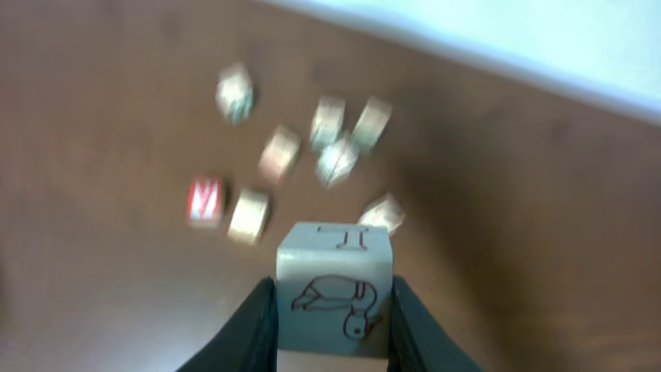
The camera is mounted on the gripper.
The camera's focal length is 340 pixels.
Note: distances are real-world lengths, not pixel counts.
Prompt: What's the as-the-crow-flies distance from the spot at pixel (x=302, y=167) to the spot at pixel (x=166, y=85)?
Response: Around 19.4 cm, point to point.

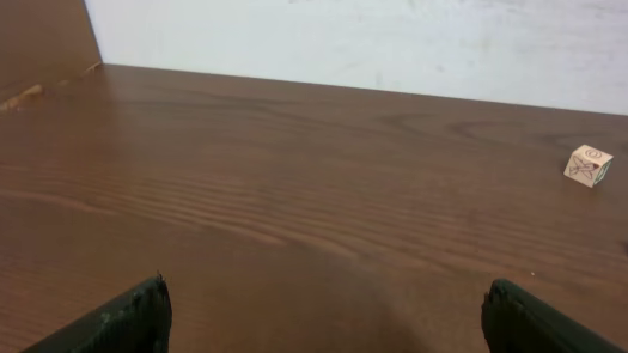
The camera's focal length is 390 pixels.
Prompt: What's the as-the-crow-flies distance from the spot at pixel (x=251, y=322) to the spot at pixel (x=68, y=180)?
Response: Around 26.8 cm, point to point.

